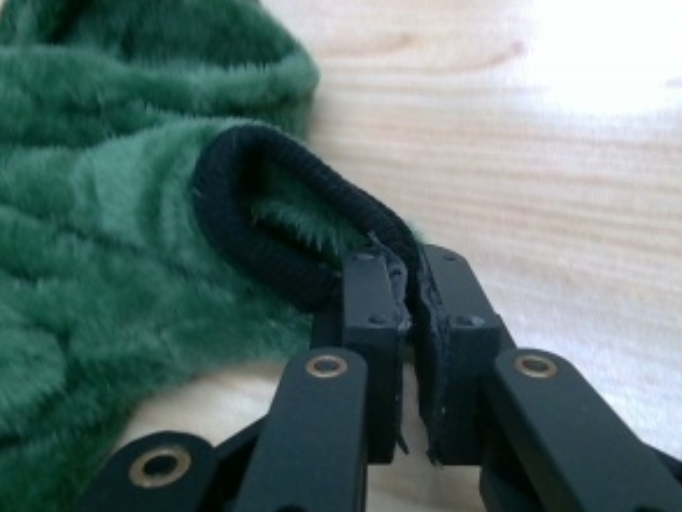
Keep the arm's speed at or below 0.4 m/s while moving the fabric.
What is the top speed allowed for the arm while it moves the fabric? 0.4 m/s
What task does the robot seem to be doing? handling a fuzzy green garment or cloth
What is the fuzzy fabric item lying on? a light wooden surface
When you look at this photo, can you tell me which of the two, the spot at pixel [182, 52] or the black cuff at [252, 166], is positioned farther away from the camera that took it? the spot at pixel [182, 52]
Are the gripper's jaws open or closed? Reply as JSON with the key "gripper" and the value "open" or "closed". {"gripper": "closed"}
